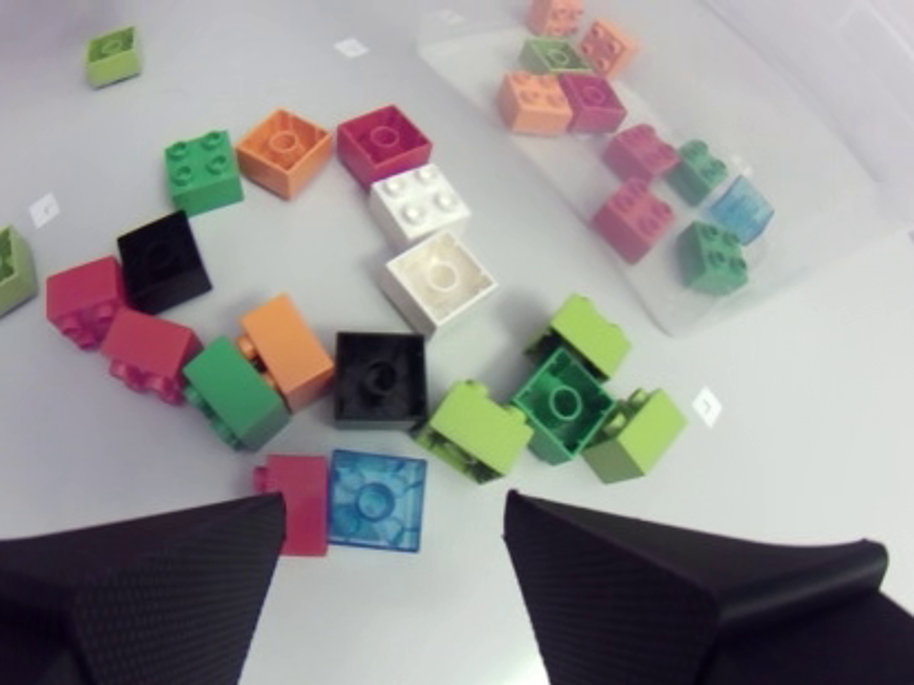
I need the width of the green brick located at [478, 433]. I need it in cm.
Approximately 3.0 centimetres
